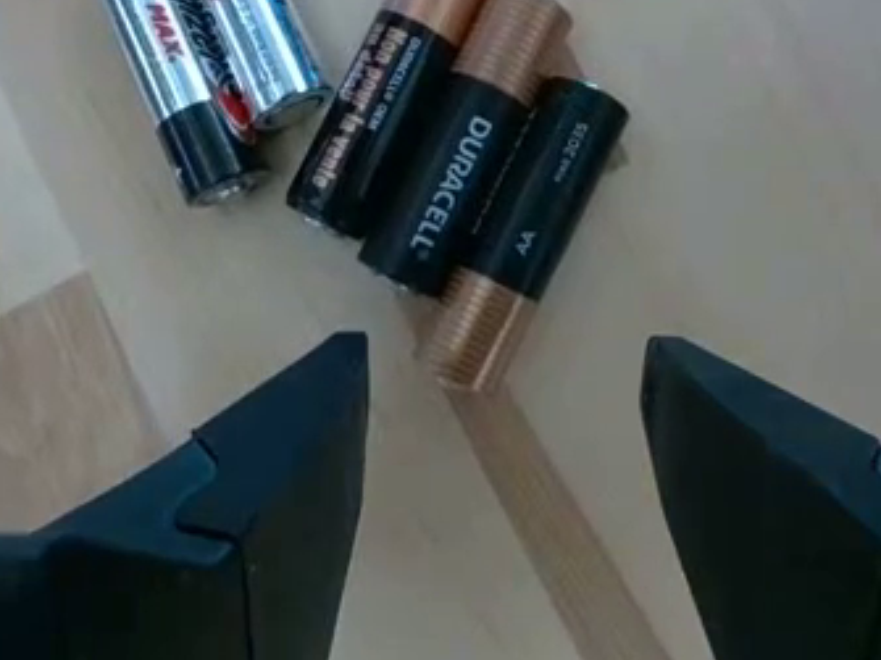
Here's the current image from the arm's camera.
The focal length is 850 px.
Gripper needs to face the battery at x=161, y=30. What's the shift across and up/down?

The offset is 0.052 metres to the left and 0.040 metres up.

The battery at x=161, y=30 — how far ahead of the fingertips along the approach axis?

0.035 metres.

